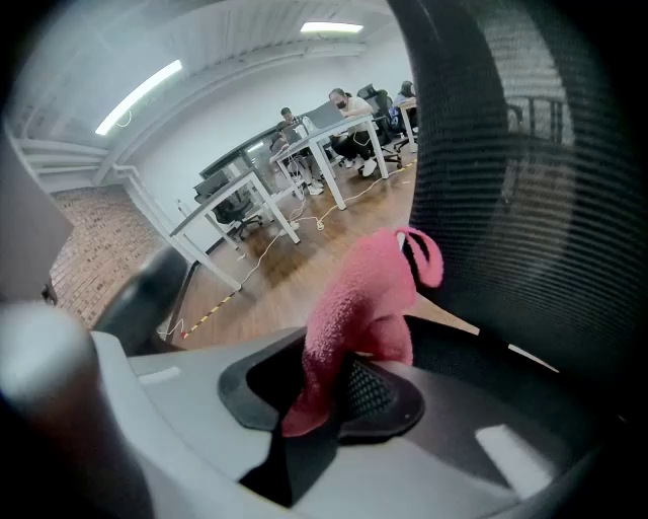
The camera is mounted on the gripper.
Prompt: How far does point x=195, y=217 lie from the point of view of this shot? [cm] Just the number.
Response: 82.3

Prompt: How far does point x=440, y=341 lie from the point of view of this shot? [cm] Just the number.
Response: 11.2

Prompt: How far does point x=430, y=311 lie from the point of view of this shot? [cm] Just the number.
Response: 50.4

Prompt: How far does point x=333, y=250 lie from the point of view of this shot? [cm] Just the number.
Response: 104.9

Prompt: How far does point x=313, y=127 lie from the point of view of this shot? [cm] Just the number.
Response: 116.8

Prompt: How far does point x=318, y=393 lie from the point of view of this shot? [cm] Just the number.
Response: 7.5

